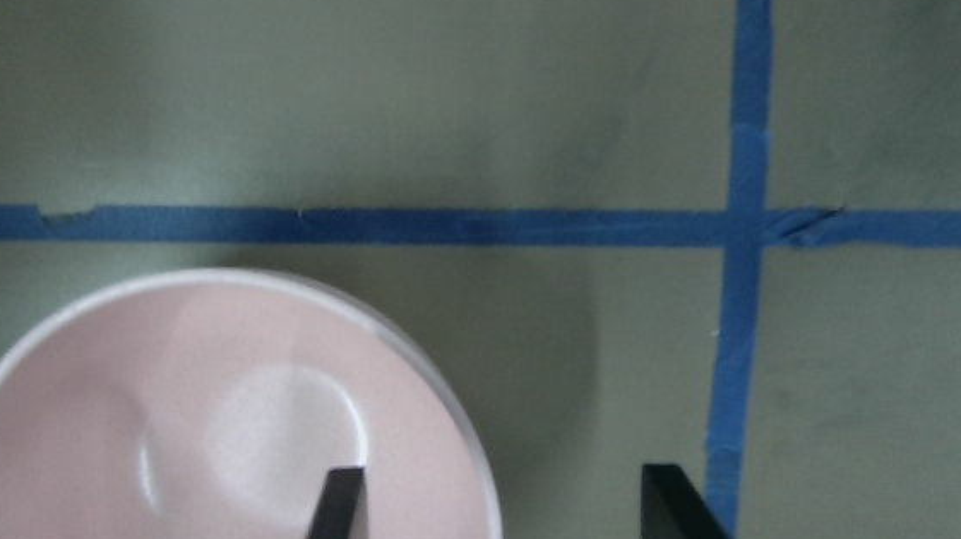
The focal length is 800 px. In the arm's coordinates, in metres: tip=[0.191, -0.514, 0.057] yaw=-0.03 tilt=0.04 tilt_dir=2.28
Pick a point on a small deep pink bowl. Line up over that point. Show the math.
Small deep pink bowl: pixel (144, 450)
Where the gripper would land: (494, 415)
Offset right in the image: about -0.098 m
Offset up in the image: about -0.008 m
Image right, in the arm's axes = (cos(yaw), sin(yaw)) = (cos(-0.03), sin(-0.03)) = (1.000, -0.030)
Image up, in the arm's axes = (-sin(yaw), cos(yaw)) = (0.030, 1.000)
Move = offset right * image right + offset up * image up = -0.098 * (1.000, -0.030) + (-0.008) * (0.030, 1.000) = (-0.098, -0.005) m
Goal = tip + move = (0.191, -0.514) + (-0.098, -0.005) = (0.093, -0.519) m
Distance to move = sqrt((-0.098)^2 + (-0.005)^2) = 0.098 m
Already lined up (within 0.02 m)? 0.098 >= 0.02, so no
